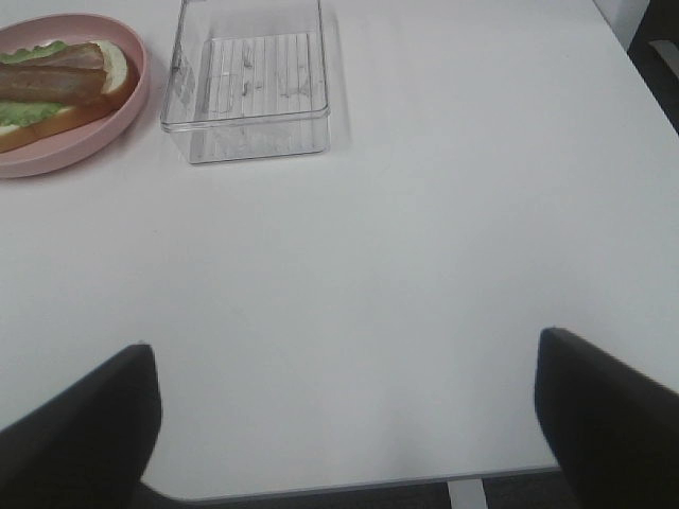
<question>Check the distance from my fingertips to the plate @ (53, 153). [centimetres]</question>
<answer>The plate @ (53, 153) is 39.7 cm away.</answer>
